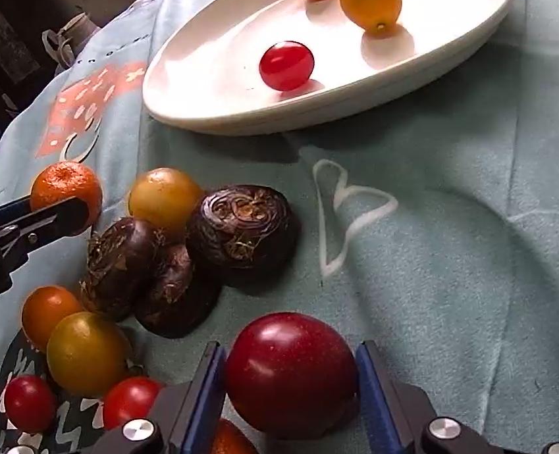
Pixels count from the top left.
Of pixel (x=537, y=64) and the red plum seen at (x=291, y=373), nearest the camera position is the red plum seen at (x=291, y=373).
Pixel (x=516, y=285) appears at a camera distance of 11.2 cm.
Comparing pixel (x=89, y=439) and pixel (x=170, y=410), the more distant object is pixel (x=89, y=439).
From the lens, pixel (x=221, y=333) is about 15.8 cm away.
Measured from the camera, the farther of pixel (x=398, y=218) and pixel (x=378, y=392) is pixel (x=398, y=218).
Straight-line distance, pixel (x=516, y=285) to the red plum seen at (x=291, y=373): 7.6 cm.
